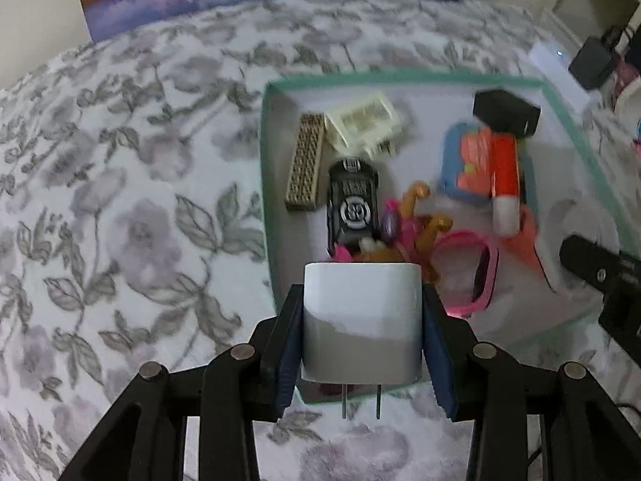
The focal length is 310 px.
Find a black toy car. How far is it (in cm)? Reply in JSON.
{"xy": [353, 180], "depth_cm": 19.6}
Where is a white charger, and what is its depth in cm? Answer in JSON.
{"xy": [361, 309], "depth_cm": 9.8}
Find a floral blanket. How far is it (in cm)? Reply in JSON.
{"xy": [109, 233], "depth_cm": 19.1}
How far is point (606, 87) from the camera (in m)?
0.410
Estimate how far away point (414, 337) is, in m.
0.096
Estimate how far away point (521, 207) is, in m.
0.209
